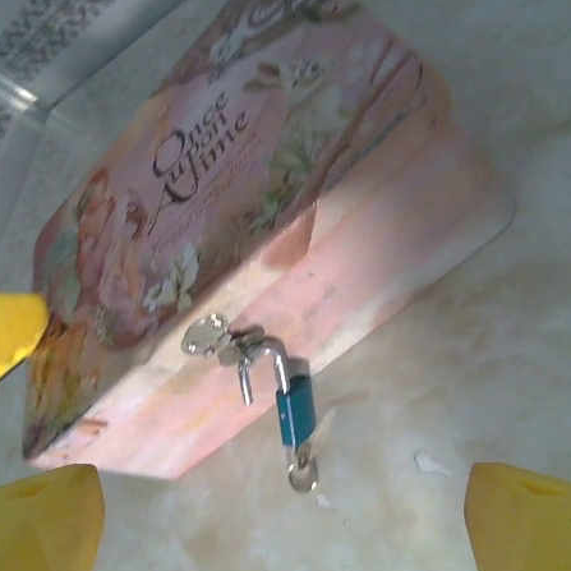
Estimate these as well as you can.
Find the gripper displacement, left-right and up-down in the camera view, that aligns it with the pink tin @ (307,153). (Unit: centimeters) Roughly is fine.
Right 1 cm, then up 4 cm

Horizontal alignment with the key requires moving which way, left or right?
Right

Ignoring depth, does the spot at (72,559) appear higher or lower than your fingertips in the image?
Lower

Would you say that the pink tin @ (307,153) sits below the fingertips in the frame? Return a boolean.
False

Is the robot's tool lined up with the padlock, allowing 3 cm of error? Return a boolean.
False

